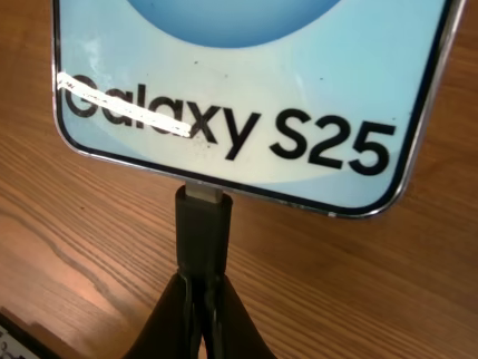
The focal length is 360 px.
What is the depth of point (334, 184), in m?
0.062
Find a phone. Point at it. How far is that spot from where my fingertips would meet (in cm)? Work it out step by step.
Where the fingertips would meet: at (199, 290), depth: about 9.5 cm
Phone: at (282, 50), depth: about 6.0 cm
Forward = object depth - fingertip depth = 6.0 - 9.5 = -3.5 cm
Right of the fingertips: about 1.4 cm
Down from the fingertips: about -5.3 cm
Straight-line distance = sqrt(forward^2 + right^2 + down^2) = sqrt((-3.5)^2 + 1.4^2 + (-5.3)^2) = 6.5 cm
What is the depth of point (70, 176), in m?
0.488
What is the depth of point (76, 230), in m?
0.475
